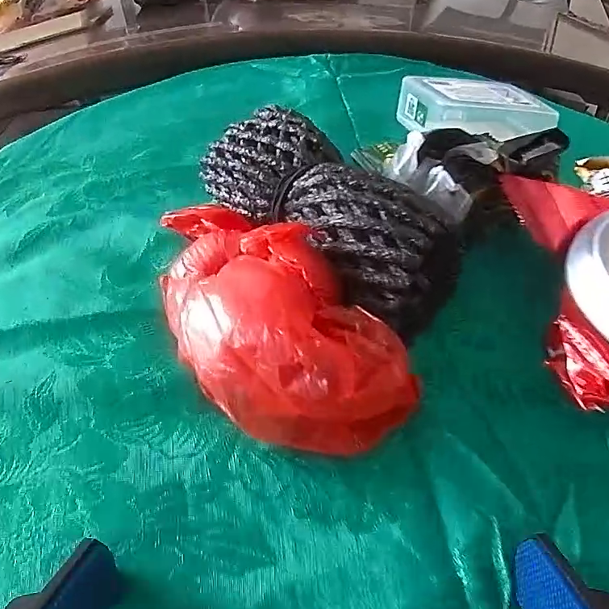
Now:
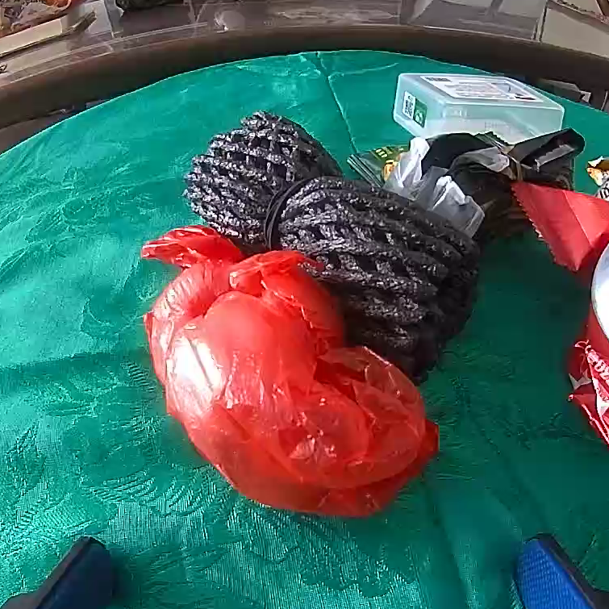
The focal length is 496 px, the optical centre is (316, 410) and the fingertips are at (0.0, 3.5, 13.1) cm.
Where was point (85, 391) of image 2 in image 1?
[100, 345]
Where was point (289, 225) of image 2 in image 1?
[295, 204]
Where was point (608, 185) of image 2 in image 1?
[592, 181]
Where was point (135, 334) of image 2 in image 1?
[149, 297]
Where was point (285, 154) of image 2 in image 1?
[293, 142]
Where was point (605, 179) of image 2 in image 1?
[590, 176]
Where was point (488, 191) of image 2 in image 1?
[477, 181]
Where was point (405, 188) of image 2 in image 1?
[400, 175]
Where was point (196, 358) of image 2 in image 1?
[208, 307]
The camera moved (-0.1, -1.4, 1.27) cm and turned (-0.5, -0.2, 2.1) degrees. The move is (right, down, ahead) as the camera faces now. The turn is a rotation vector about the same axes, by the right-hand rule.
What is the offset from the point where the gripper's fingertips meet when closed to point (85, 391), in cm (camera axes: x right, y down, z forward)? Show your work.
Match in image 1: (100, 345)
Lens distortion: too large to triangulate
Depth ≈ 14.0 cm
Right of the camera ≈ -7.1 cm
Down from the camera ≈ -0.6 cm
From the fingertips = (right, down, depth) − fingertips = (-7.1, -0.6, 14.0) − (0.0, 3.5, 13.1) = (-7.1, -4.1, 0.9) cm
Between the fingers? no
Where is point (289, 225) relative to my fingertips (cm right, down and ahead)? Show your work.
Match in image 1: (295, 204)
Lens distortion: too large to triangulate
Depth ≈ 13.6 cm
Right of the camera ≈ -0.8 cm
Down from the camera ≈ -5.3 cm
From the fingertips = (right, down, depth) − fingertips = (-0.8, -5.3, 13.6) − (0.0, 3.5, 13.1) = (-0.8, -8.8, 0.5) cm
Between the fingers? no
